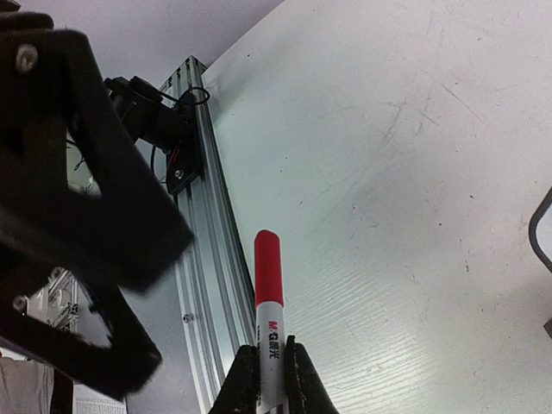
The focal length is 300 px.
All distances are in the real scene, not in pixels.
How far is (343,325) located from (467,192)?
0.475ft

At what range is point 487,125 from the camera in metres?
0.193

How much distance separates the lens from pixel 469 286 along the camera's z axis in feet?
0.567

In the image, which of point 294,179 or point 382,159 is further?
point 294,179

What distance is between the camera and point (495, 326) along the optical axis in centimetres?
15.2

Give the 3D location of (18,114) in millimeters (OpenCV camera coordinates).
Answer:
(-65, -25, 55)

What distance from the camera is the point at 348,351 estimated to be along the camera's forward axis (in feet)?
0.705

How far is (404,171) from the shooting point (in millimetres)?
233

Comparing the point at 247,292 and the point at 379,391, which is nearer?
the point at 379,391

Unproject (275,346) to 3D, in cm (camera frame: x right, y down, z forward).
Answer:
(0.2, 4.5, 9.0)

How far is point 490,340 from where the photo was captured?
0.494 feet

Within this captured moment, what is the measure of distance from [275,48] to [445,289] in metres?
0.397

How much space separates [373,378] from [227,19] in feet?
1.921

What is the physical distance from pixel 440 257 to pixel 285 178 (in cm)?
17.8

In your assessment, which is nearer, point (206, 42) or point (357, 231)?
point (357, 231)

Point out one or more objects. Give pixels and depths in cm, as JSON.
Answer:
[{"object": "white marker", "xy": [268, 285], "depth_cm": 11.4}, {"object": "aluminium rail", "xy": [203, 285], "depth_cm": 32.7}]

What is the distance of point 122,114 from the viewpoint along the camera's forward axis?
338mm

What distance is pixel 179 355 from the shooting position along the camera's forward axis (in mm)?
319
